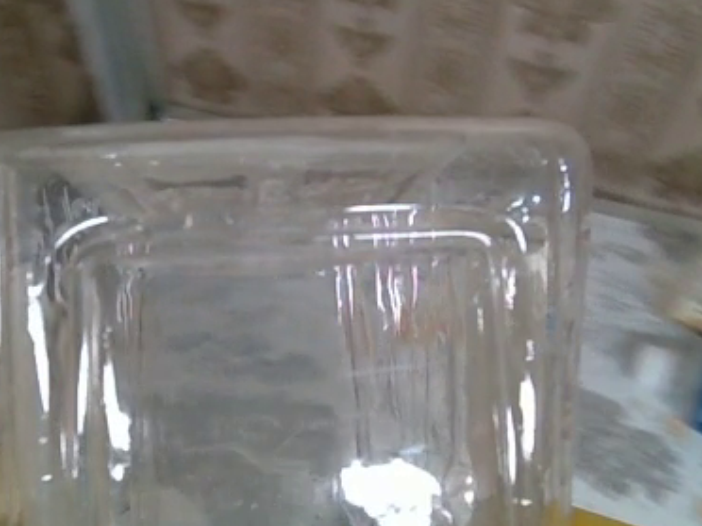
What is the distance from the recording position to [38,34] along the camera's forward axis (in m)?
0.55

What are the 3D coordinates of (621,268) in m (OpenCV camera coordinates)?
(0.210, 0.004, 0.597)

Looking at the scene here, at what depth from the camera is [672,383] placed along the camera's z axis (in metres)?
0.54

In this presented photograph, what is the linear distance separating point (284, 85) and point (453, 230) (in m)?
0.61

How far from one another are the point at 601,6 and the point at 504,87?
0.10 metres

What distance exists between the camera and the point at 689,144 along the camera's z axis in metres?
0.60

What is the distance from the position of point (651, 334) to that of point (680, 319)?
28mm

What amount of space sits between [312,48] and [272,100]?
0.257ft

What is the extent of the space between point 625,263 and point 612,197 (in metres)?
0.09

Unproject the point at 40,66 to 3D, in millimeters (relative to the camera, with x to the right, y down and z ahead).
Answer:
(-246, -156, 561)

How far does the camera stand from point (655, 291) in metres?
0.59

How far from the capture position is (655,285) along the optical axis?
589 millimetres

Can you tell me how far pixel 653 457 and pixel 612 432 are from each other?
0.096 feet

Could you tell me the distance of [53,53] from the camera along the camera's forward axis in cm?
57.4

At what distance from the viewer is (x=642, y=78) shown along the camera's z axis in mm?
564

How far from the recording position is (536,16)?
1.790ft

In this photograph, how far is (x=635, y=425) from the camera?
52.0 cm

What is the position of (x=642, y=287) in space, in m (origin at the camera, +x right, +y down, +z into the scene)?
(0.222, 0.019, 0.587)
